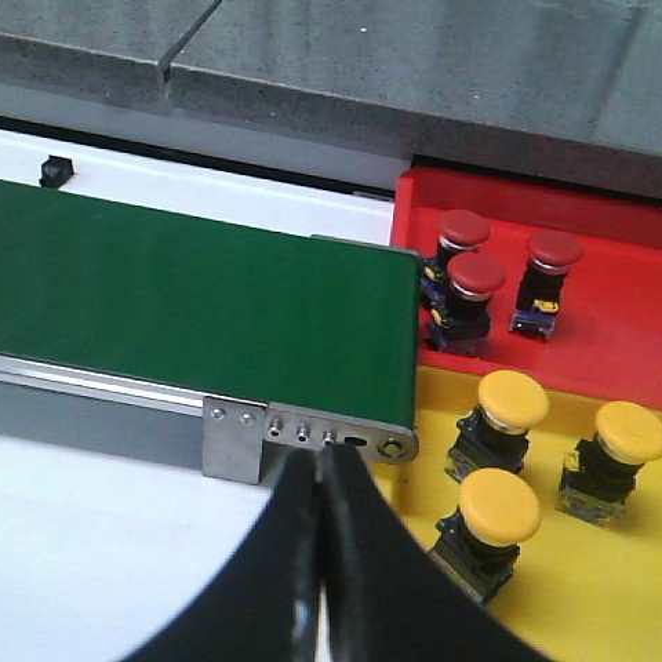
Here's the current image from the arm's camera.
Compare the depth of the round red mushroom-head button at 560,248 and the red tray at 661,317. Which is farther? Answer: the red tray
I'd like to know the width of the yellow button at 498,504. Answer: My estimate is 1.4 inches.
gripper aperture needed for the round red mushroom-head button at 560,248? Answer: roughly 1.4 inches
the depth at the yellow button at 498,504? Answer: About 12.2 inches.
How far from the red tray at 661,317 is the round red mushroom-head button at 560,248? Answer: Looks like 5.6 inches.
